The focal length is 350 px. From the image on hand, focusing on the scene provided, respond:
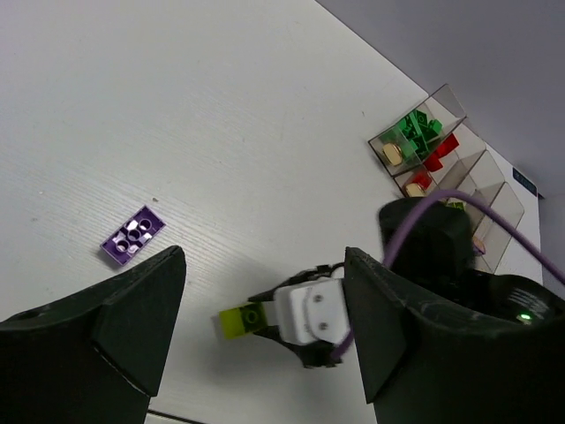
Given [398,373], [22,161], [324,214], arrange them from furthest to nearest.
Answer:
[324,214], [22,161], [398,373]

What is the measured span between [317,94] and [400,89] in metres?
0.23

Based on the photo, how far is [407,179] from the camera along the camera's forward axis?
0.60 meters

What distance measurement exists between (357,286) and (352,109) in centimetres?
54.9

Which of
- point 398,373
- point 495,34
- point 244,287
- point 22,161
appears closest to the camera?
point 398,373

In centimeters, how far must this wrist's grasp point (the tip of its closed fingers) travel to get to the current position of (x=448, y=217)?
17.4

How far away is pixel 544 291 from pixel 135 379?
11.85 inches

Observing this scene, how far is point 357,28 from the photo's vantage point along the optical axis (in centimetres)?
67.3

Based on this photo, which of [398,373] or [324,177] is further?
[324,177]

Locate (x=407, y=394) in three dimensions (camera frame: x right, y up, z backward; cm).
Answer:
(2.9, -4.0, -7.7)

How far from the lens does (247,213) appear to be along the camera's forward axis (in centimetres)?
46.3

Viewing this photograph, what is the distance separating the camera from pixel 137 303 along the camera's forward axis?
3.91 inches

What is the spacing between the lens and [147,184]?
408 mm

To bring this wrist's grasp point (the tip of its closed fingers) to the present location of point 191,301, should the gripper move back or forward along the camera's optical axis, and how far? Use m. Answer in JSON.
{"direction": "forward", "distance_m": 0.250}

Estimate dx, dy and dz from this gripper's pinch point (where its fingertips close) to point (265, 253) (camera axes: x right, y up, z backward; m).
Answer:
(-0.009, -0.033, -0.312)

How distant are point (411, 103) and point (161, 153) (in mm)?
533

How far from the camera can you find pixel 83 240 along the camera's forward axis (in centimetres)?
36.1

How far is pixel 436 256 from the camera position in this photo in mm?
263

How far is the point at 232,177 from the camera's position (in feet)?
1.53

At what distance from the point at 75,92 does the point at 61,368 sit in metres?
0.42

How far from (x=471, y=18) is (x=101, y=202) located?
66.4cm

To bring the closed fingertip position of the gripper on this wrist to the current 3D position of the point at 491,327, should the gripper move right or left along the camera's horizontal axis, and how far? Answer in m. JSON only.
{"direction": "right", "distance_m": 0.043}

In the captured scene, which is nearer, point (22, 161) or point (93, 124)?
point (22, 161)

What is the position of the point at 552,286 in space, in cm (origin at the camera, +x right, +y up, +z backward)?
(65.3, -16.8, -80.9)

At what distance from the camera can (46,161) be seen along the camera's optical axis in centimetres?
36.2

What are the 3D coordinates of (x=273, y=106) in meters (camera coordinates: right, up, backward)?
(-0.004, 0.167, -0.530)

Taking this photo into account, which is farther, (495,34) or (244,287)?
(495,34)
